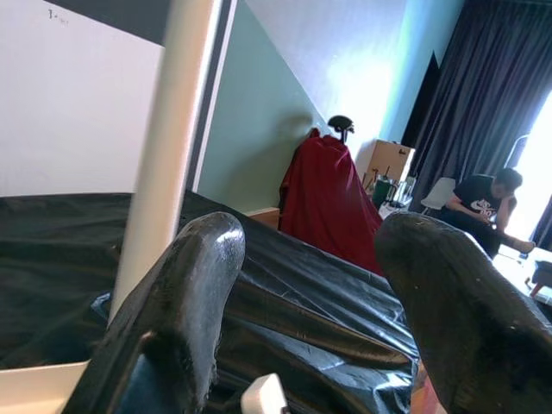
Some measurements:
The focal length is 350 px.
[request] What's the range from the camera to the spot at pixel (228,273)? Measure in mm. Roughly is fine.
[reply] Roughly 90 mm
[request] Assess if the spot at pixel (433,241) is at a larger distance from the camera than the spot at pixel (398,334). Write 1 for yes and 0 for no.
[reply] 0
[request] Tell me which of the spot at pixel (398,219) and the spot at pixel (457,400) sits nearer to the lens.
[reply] The spot at pixel (457,400)
